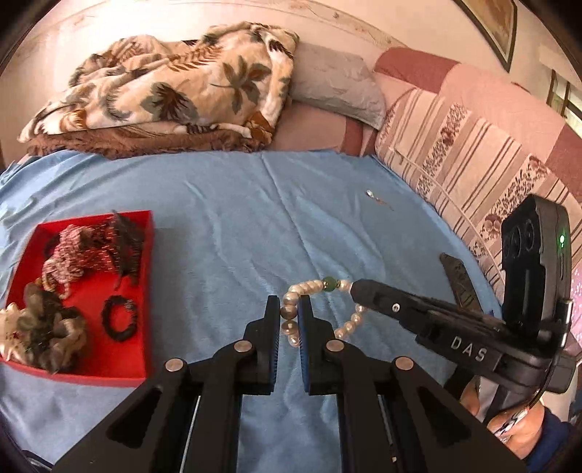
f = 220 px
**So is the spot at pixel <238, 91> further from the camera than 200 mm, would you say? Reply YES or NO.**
YES.

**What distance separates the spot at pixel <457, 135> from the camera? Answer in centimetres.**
~42.4 cm.

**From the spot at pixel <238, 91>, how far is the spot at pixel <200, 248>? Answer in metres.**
~0.407 m.

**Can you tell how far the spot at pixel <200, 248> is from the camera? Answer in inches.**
~11.7 in.

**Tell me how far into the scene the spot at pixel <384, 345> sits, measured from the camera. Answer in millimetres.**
~246 mm.

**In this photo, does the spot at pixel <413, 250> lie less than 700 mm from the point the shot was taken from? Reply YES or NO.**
YES.

